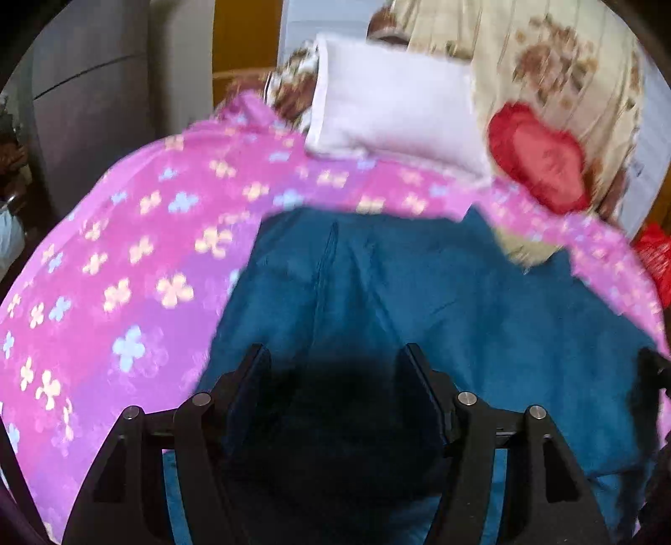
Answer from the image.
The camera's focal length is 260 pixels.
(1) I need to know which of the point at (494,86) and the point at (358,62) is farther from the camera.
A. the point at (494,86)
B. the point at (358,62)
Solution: A
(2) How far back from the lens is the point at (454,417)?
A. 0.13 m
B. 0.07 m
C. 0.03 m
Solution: B
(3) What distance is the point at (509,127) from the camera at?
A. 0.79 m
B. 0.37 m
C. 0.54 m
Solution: C
